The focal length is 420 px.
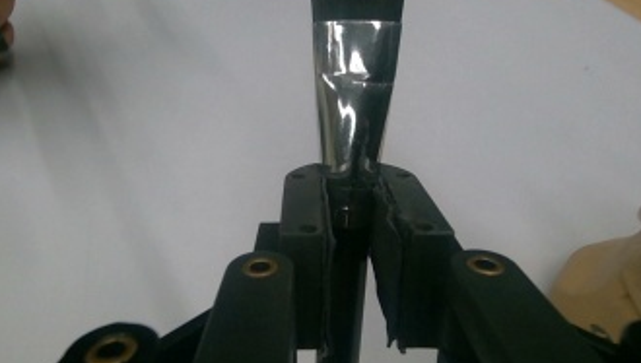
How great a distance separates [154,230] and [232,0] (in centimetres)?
21.8

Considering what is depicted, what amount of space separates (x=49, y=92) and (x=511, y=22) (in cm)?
36.6

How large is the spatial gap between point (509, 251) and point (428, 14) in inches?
8.25

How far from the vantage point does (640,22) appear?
34.2 cm

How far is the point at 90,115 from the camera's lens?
296 millimetres

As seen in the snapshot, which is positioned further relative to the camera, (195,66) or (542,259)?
(195,66)

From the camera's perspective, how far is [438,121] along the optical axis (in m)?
0.292

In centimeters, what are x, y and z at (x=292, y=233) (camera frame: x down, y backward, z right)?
(0.9, -7.2, -0.5)

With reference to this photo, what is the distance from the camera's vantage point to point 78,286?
0.233 metres

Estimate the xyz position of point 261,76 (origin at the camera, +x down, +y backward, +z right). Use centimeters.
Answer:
(-7.9, -31.5, -4.5)

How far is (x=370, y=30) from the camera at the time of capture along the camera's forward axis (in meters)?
0.078

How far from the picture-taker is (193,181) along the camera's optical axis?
0.880 feet

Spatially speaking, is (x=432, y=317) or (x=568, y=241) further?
(x=568, y=241)

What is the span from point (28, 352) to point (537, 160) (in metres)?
0.315

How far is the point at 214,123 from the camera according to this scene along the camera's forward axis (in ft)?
0.961

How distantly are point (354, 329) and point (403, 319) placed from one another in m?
0.023

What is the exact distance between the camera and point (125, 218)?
0.255m

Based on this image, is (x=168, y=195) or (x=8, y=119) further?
(x=8, y=119)

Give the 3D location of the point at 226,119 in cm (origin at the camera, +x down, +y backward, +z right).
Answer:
(-4.4, -29.4, -6.6)

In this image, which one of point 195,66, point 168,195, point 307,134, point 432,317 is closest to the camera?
point 432,317

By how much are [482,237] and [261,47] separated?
215 mm

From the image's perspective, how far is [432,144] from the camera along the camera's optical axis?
28.2 centimetres

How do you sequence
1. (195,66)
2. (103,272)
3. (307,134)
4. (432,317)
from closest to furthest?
(432,317) → (103,272) → (307,134) → (195,66)
